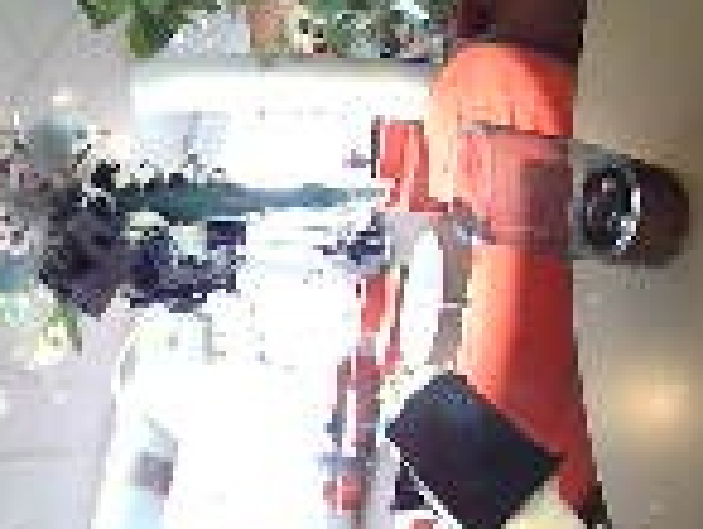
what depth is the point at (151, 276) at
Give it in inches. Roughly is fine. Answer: 11 in
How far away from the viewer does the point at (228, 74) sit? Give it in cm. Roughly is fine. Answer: 260 cm
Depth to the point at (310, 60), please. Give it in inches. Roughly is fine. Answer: 104 in
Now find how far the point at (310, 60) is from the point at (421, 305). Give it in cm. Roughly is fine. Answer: 201 cm
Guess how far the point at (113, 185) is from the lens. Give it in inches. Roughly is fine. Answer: 10 in
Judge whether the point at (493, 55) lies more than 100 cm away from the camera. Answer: yep
